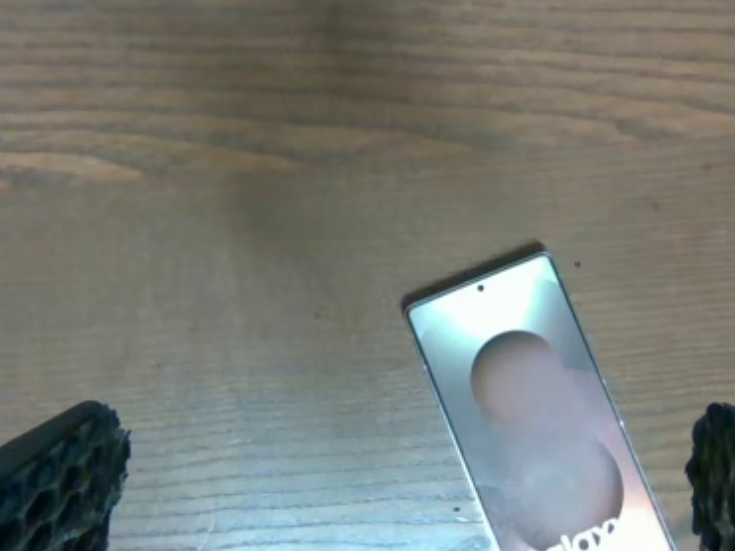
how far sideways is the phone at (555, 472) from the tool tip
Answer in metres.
Approximately 0.066 metres to the right.
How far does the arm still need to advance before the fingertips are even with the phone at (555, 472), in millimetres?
Roughly 142 millimetres.
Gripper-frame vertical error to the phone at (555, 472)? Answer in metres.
Go 0.164 metres down.
